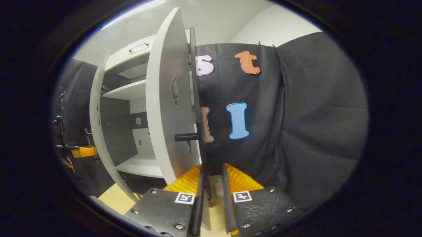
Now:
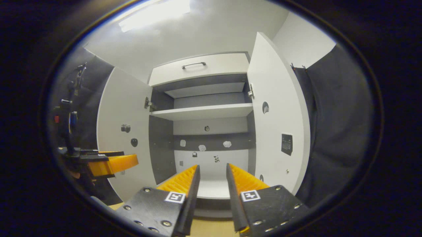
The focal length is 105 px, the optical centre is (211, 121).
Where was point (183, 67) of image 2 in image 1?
[129, 50]
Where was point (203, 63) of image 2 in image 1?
[146, 43]
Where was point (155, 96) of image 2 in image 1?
[108, 79]
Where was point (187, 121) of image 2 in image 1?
[140, 99]
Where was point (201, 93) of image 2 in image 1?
hidden
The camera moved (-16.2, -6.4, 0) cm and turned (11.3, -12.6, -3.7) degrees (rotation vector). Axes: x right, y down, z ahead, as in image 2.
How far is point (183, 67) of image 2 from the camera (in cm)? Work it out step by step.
In image 1: (129, 50)
Lens distortion: too large to triangulate
Estimated depth ~ 41.0 cm
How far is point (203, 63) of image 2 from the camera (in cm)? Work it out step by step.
In image 1: (146, 43)
Lens distortion: too large to triangulate
Estimated depth ~ 40.1 cm
